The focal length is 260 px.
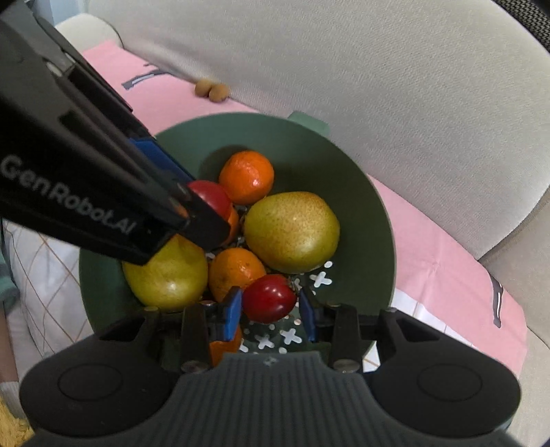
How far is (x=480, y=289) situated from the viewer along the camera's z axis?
228 millimetres

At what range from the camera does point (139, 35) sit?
313mm

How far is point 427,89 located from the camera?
0.642ft

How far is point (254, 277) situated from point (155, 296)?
6.6cm

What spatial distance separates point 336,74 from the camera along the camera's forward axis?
0.233 m

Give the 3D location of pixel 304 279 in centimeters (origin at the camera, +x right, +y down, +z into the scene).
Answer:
(2.5, 3.9, 20.8)

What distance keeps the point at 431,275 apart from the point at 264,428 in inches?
9.79

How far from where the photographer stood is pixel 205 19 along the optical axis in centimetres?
25.1

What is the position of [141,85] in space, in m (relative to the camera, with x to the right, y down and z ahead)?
(-0.183, -0.203, 0.281)

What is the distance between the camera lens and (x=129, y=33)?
1.052ft

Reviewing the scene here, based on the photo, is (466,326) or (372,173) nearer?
(466,326)

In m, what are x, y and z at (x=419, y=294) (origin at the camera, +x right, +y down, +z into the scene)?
(0.139, 0.060, 0.213)

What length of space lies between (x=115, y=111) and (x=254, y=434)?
128 mm

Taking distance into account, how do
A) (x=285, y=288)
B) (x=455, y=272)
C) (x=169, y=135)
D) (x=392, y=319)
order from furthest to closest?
(x=455, y=272)
(x=169, y=135)
(x=285, y=288)
(x=392, y=319)

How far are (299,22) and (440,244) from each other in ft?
0.960

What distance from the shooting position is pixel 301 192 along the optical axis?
182mm

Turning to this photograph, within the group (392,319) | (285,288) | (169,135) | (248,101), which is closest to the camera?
(392,319)

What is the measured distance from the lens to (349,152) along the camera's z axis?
0.281 m

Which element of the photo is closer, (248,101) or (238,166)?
(238,166)

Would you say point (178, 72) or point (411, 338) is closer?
point (411, 338)

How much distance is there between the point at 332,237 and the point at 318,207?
0.023 meters

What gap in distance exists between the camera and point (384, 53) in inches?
7.73

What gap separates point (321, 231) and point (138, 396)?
14.7 centimetres
